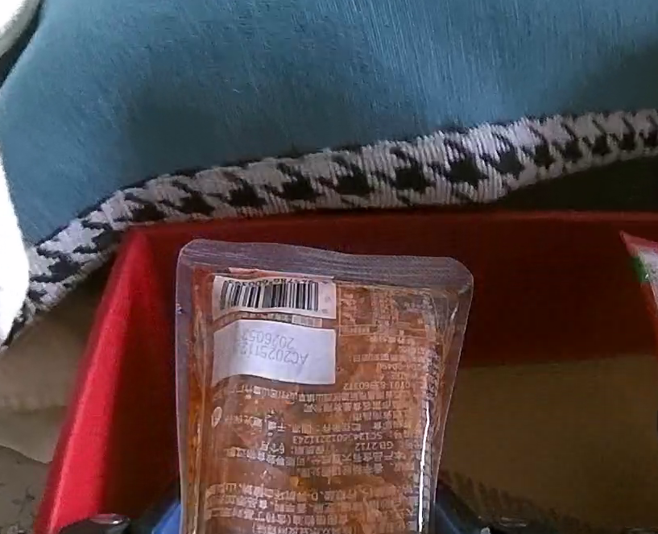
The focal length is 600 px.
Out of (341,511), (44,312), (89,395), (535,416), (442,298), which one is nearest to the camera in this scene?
(341,511)

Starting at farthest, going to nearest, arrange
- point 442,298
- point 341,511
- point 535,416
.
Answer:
point 535,416 > point 442,298 > point 341,511

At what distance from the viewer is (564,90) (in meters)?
0.20

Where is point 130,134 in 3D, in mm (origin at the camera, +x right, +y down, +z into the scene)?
(-59, -41, 174)

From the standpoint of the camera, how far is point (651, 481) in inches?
7.34

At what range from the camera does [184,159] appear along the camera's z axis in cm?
18.3

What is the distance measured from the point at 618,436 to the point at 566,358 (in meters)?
0.04

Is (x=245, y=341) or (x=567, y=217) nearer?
(x=245, y=341)

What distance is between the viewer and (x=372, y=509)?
0.12 m

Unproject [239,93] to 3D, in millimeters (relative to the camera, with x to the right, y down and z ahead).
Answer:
(-26, -52, 172)

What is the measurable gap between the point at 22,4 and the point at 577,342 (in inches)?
9.86

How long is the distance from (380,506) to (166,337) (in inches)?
4.67

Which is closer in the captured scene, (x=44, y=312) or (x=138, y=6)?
(x=138, y=6)

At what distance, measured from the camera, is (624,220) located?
0.20m

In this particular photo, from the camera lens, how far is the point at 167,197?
0.19 meters

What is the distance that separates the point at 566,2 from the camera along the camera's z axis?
0.18 metres

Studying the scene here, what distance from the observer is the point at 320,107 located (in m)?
0.18

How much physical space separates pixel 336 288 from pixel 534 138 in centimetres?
9.2

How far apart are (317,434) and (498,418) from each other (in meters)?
0.10

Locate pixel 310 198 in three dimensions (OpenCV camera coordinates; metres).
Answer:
(-0.006, -0.022, 0.194)

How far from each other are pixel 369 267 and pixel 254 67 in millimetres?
68

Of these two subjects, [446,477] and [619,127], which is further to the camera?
[619,127]

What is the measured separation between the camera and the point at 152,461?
180 mm
